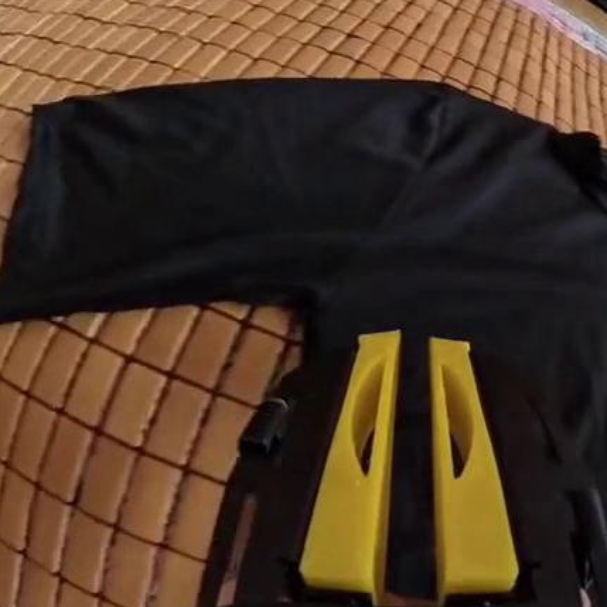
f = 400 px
checking depth order, pixel (154, 29) or pixel (71, 275) nearer the camera?
A) pixel (71, 275)
B) pixel (154, 29)
Answer: A
depth check: pixel (212, 453) vs pixel (559, 239), which is farther
A) pixel (559, 239)
B) pixel (212, 453)
Answer: A
Depth to pixel (188, 474), please.
A) 0.252 metres
B) 0.371 metres
Answer: A
Work out how far pixel (484, 37) is from the camera's viewpoint.
A) 2.043 metres
B) 0.476 metres
C) 0.230 metres
D) 0.986 metres
Answer: B
